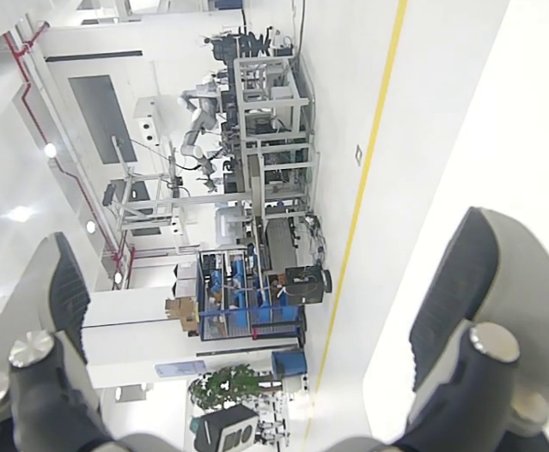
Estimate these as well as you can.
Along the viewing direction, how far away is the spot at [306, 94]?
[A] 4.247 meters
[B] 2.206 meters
A
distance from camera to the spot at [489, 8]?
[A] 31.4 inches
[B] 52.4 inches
B
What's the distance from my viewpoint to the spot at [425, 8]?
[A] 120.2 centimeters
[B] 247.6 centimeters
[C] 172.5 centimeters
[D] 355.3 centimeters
C
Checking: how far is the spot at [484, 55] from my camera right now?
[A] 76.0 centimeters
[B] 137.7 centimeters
B
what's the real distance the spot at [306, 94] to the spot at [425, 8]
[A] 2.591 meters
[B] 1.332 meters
A
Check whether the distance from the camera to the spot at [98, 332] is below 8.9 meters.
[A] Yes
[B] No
A
